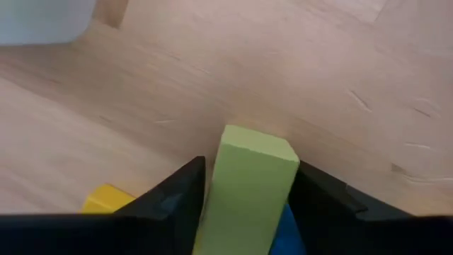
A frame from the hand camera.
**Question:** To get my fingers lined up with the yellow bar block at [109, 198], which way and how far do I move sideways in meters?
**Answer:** left by 0.067 m

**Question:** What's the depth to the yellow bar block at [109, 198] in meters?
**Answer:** 0.112 m

